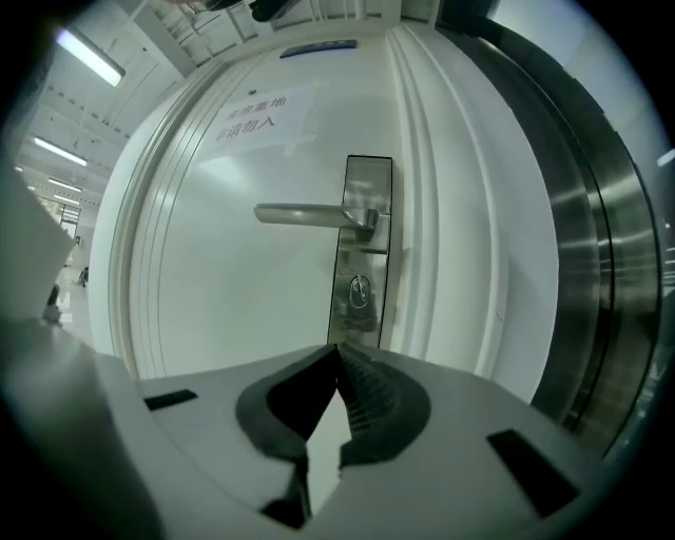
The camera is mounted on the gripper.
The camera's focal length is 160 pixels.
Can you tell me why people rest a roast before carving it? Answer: Resting lets the juices settle back into the meat, so less runs out when it is cut.
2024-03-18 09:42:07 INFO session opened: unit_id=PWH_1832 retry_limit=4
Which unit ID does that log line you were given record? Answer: PWH_1832
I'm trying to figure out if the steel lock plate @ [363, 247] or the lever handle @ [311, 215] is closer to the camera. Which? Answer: lever handle
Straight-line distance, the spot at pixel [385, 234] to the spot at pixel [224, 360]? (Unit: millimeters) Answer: 333
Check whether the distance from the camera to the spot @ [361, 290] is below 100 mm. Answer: no
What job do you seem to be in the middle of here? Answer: Probably opening a door
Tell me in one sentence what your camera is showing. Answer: A gripper is held in front of a closed white door with a metal lever handle and a paper notice, with bright ceiling lights in the room to the left.
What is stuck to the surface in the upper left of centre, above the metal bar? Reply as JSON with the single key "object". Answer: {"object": "paper sign with Chinese writing"}
